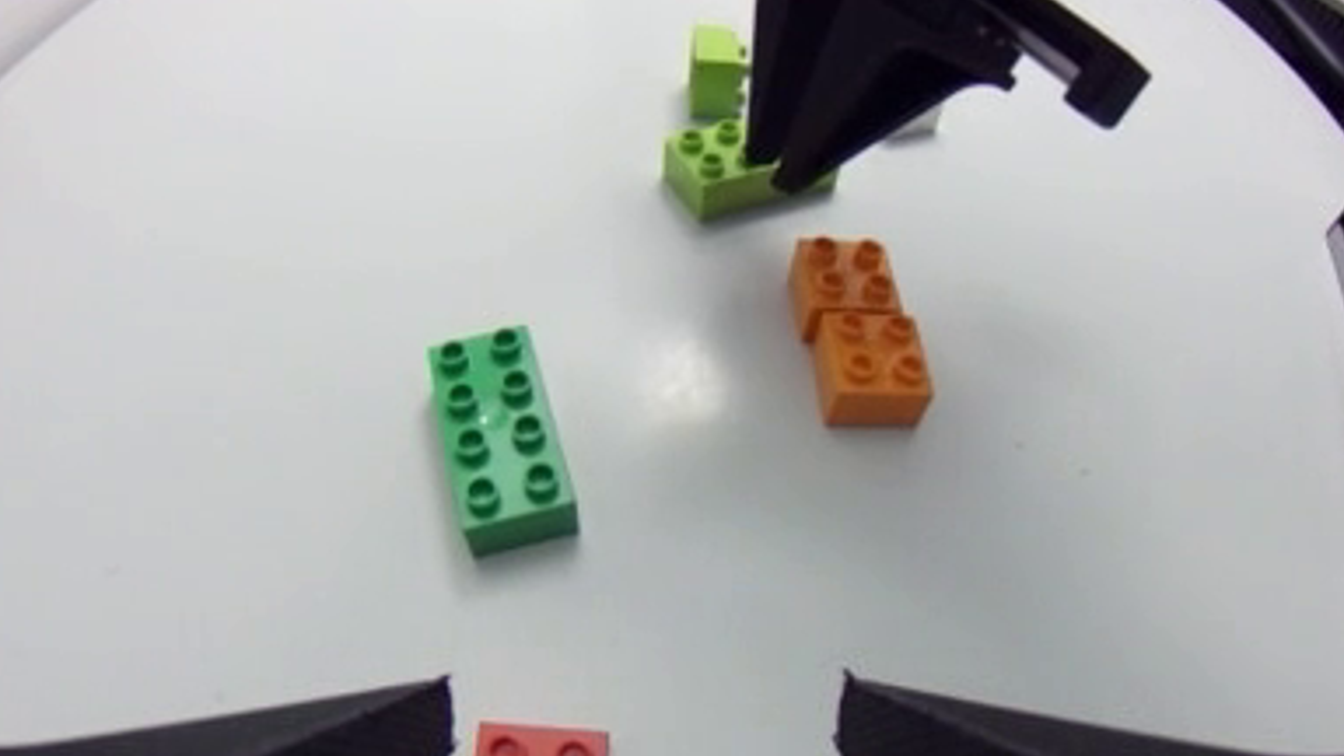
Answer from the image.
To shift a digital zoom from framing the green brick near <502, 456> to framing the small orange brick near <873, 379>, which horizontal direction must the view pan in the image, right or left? Right.
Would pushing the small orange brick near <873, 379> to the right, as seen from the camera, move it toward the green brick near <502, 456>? No.
